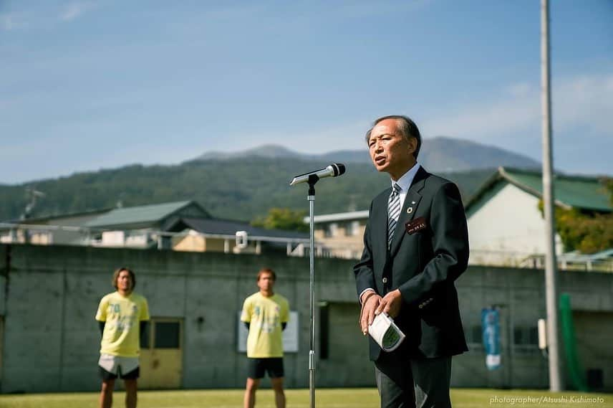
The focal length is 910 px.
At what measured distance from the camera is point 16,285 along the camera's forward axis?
78.9ft

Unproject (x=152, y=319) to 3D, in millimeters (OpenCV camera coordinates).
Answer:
(-4409, 3309, 26016)

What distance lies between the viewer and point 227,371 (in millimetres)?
26656

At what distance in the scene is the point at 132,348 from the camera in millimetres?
11336

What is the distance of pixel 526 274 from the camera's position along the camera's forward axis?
32125 mm

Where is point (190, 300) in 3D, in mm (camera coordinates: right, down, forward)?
(-3378, 2806, 26312)

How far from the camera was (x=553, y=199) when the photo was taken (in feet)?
78.1

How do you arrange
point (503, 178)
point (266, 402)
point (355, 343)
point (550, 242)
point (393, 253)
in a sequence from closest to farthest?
1. point (393, 253)
2. point (266, 402)
3. point (550, 242)
4. point (355, 343)
5. point (503, 178)

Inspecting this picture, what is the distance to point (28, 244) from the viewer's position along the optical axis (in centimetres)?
2397

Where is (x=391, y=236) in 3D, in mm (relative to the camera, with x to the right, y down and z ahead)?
(473, 180, 5051)

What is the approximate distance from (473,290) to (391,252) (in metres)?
26.6

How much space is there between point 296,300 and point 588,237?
22.6m

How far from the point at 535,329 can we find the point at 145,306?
2331 cm

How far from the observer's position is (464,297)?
30.8m

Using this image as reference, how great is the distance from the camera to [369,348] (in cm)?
509

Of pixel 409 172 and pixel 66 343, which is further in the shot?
pixel 66 343

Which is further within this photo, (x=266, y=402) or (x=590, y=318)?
(x=590, y=318)

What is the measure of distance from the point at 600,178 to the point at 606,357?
653 inches

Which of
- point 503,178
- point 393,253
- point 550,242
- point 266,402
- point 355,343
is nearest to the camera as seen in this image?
point 393,253

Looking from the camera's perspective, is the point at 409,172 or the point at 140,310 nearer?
the point at 409,172

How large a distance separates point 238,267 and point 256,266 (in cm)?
58

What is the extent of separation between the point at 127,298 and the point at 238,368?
15632mm

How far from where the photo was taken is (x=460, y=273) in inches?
190
